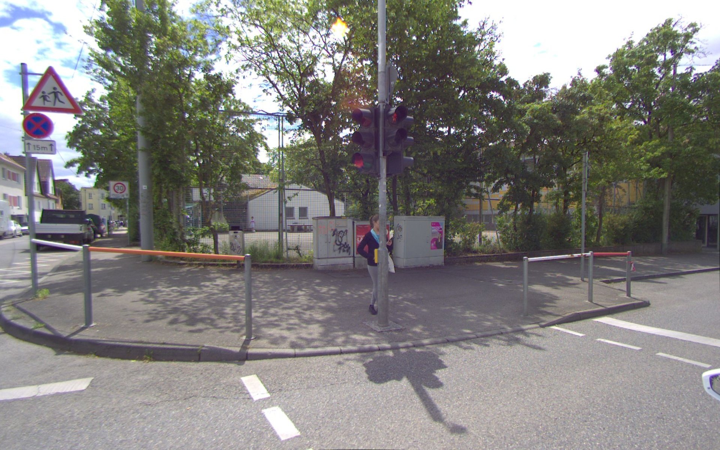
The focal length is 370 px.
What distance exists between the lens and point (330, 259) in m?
10.3

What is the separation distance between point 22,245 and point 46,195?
200 feet

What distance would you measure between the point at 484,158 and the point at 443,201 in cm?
198

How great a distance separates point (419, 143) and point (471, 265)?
4007mm

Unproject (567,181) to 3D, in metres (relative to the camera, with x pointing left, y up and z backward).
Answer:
(-9.52, 2.07, -17.11)

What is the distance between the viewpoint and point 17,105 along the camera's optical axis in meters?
6.02

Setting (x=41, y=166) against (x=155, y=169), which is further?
(x=41, y=166)

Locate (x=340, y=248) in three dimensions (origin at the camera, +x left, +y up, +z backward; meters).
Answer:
(0.63, -0.55, -10.42)

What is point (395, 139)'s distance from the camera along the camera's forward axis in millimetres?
5048

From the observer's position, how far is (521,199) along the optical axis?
52.4 feet

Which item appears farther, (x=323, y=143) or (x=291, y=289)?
(x=323, y=143)

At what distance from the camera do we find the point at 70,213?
19.9 m

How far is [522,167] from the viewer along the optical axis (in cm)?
1515

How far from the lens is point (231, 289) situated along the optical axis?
680 centimetres

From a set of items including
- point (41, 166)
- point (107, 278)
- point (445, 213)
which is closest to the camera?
point (107, 278)

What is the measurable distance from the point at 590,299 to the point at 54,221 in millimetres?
21318

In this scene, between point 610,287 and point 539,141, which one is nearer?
point 610,287

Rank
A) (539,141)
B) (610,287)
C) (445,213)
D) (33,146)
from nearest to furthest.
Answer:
(33,146)
(610,287)
(445,213)
(539,141)

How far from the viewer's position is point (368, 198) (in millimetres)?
11564

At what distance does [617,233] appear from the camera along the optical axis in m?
20.4

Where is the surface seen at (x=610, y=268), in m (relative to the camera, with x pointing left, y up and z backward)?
(-8.21, -1.31, -12.25)

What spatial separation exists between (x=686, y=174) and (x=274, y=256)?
83.0 ft

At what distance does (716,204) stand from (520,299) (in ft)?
113
